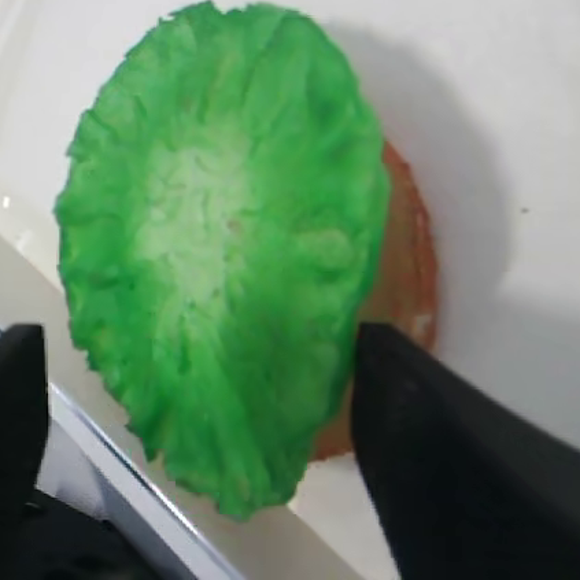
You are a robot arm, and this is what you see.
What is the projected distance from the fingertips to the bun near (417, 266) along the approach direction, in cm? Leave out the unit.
3.9

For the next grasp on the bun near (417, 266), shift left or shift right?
right

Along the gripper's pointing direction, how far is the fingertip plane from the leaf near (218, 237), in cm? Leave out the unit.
1.5

